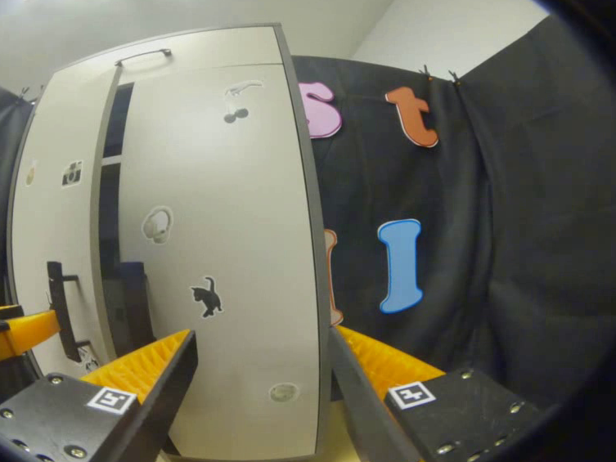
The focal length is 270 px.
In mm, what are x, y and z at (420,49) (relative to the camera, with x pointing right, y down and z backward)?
(686, -1095, -1028)

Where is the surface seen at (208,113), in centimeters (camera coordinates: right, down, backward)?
(-14.2, -20.1, -33.6)

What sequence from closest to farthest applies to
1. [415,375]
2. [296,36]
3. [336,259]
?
[415,375], [336,259], [296,36]

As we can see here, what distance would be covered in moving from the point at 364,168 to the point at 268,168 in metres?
0.48

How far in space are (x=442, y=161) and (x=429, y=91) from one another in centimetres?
34.9

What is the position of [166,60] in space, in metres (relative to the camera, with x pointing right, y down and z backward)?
(-0.236, -0.353, -0.328)

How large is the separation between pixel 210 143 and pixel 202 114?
0.06m

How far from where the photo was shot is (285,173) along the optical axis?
34.8cm

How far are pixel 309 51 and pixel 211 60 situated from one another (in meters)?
1.77

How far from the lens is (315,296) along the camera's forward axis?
0.34m

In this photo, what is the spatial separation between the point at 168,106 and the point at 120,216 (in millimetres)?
209

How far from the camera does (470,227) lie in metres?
0.79

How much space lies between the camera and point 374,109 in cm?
77.3

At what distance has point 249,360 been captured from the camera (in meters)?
0.32

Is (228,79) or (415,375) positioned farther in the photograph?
(228,79)

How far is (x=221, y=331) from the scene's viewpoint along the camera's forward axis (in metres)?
0.32

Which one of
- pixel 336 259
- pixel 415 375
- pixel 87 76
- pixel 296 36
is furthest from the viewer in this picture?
pixel 296 36

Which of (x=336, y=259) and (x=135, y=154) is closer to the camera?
(x=135, y=154)

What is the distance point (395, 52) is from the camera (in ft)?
3.99

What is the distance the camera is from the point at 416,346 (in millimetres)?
806

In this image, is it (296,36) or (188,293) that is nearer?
(188,293)

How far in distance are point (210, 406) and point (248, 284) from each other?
0.793ft

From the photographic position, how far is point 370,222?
76.8 cm
